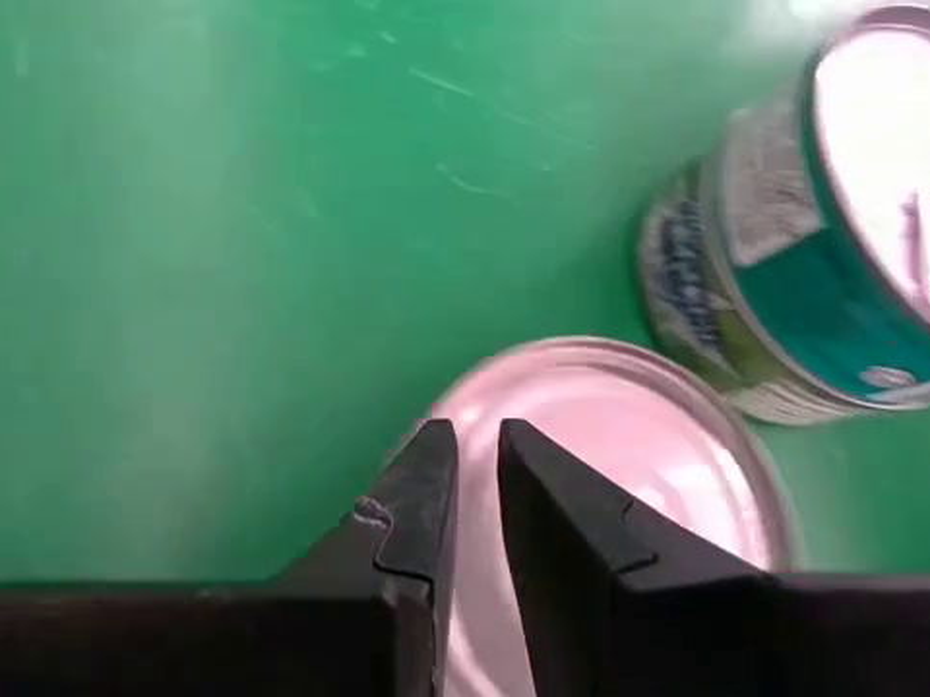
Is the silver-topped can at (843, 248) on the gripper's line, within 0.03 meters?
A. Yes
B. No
B. No

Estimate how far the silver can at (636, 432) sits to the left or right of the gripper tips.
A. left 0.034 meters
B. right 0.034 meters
B. right 0.034 meters

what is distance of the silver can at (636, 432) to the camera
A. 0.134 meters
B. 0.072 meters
A. 0.134 meters

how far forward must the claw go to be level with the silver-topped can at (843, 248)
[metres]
0.020 meters.

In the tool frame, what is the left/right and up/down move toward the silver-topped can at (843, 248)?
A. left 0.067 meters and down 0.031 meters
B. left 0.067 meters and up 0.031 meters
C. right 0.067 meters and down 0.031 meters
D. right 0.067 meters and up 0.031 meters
D. right 0.067 meters and up 0.031 meters

